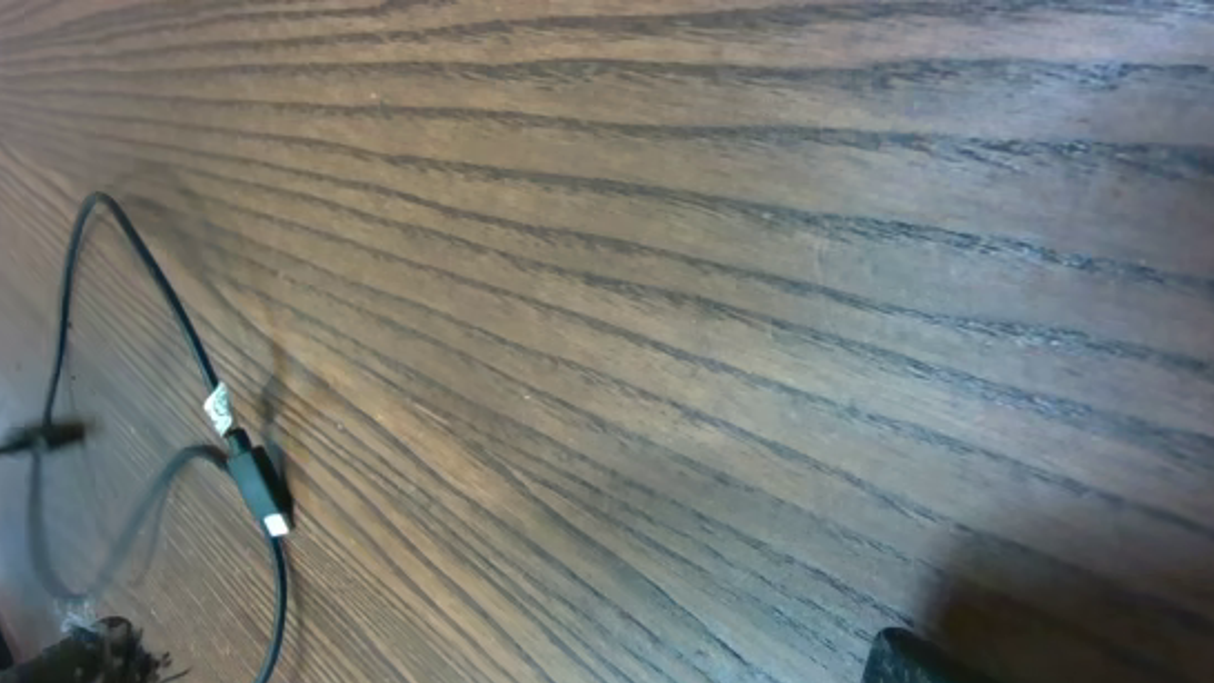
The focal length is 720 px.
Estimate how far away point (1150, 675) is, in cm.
8.5
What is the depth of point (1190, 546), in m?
0.082
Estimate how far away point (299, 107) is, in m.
0.185
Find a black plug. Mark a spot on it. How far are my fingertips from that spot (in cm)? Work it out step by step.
Where the fingertips would meet: pixel (514, 662), depth ~ 9.5 cm
Black plug: pixel (263, 488), depth ~ 21.0 cm
Forward = object depth - fingertip depth = 21.0 - 9.5 = 11.5 cm
Right of the fingertips ~ -7.3 cm
Down from the fingertips ~ -0.8 cm
Distance = sqrt(forward**2 + right**2 + down**2) = sqrt(11.5**2 + (-7.3)**2 + (-0.8)**2) = 13.6 cm
